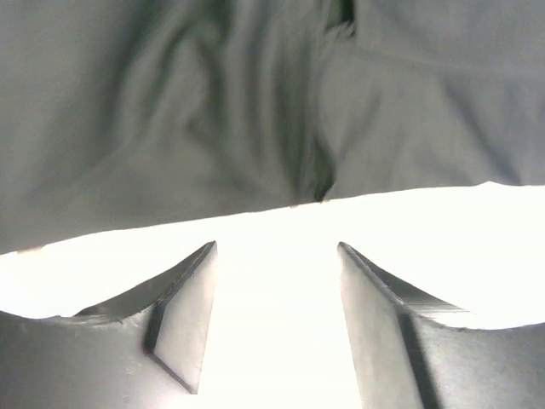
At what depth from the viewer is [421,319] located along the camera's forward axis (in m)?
0.066

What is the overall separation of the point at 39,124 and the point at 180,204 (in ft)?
0.265

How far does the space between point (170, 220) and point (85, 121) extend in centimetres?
7.0

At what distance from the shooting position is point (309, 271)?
240 mm

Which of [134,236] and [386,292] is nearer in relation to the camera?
[386,292]

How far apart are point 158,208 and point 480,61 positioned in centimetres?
21.7

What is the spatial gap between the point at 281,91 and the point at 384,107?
6.6 cm

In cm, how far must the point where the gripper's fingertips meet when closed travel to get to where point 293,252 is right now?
8.3

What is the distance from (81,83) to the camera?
0.541 feet

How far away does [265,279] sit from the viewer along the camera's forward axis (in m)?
0.235

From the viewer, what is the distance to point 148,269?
21.3 centimetres

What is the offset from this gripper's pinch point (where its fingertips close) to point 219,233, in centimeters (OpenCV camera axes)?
(-3.7, -0.3, 6.4)

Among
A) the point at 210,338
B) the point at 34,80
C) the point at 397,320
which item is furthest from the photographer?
the point at 210,338

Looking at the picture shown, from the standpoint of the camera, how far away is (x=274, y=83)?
0.607 ft

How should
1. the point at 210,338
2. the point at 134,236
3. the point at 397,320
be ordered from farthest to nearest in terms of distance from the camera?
1. the point at 210,338
2. the point at 134,236
3. the point at 397,320

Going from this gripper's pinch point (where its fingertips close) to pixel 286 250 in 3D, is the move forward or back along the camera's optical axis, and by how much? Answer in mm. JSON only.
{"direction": "forward", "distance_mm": 80}

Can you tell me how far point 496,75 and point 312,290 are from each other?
0.617 ft

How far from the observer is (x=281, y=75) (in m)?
0.184

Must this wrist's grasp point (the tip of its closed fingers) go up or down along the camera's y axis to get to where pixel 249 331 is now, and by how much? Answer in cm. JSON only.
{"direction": "down", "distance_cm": 7.3}

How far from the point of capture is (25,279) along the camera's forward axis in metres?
0.198

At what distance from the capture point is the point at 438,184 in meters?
0.235

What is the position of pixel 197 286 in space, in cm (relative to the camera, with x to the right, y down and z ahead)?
(-2.6, 2.5, 10.7)

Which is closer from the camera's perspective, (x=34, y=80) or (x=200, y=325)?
(x=200, y=325)

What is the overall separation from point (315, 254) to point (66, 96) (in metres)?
0.173

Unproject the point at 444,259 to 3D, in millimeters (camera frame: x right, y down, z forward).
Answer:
(132, 39, 265)

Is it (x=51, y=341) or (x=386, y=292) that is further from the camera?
(x=386, y=292)

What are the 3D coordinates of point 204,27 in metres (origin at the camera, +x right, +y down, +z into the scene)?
(-0.037, -0.091, 0.166)
